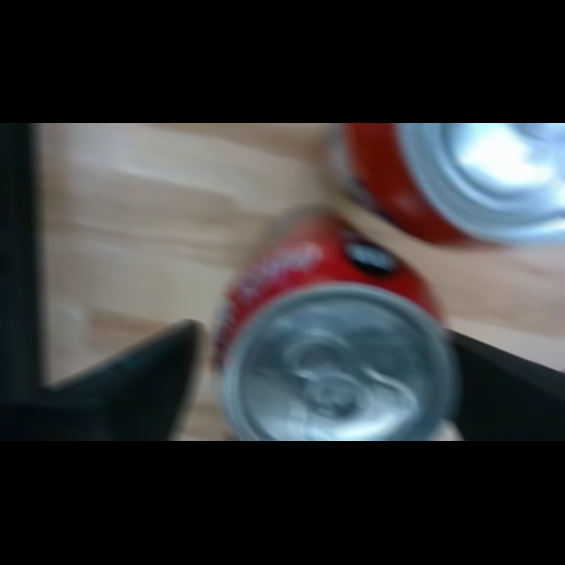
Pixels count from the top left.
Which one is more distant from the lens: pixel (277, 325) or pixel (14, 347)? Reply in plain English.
Pixel (14, 347), by depth.
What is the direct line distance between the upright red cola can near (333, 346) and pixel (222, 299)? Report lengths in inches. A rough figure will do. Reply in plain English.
It comes to 5 inches.
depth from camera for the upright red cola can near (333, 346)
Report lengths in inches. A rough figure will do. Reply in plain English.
It's roughly 3 inches from the lens.
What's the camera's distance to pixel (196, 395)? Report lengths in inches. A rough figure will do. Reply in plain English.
9 inches, roughly.
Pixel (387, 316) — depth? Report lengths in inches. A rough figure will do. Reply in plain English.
I'd say 3 inches.
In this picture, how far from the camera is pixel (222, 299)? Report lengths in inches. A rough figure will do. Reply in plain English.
8 inches.
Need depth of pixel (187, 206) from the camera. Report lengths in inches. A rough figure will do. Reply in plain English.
Roughly 7 inches.
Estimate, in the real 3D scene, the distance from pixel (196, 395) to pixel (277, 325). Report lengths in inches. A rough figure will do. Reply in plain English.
~7 inches
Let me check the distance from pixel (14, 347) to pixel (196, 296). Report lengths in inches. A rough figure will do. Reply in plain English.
Looks like 5 inches.
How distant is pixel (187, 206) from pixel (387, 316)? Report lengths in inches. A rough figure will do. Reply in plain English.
My estimate is 6 inches.
